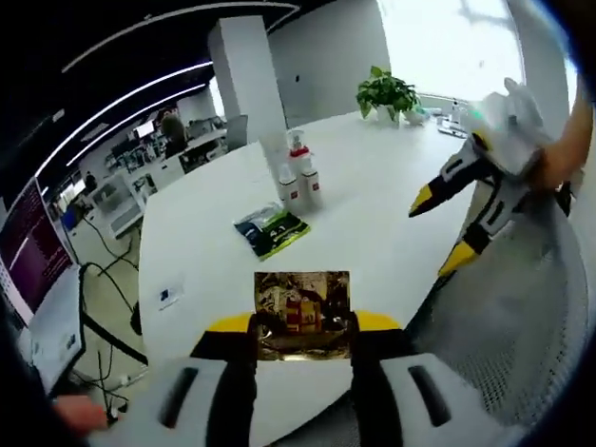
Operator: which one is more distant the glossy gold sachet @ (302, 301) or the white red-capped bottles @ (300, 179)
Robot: the white red-capped bottles
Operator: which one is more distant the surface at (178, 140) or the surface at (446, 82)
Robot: the surface at (178, 140)
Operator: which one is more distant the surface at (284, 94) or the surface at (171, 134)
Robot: the surface at (284, 94)
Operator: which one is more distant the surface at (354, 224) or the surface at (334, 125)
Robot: the surface at (334, 125)
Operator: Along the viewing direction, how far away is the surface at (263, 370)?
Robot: approx. 19.9 cm
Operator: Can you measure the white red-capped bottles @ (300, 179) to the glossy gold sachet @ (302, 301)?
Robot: approx. 32.9 cm
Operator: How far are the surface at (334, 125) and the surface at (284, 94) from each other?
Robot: approx. 281.3 cm
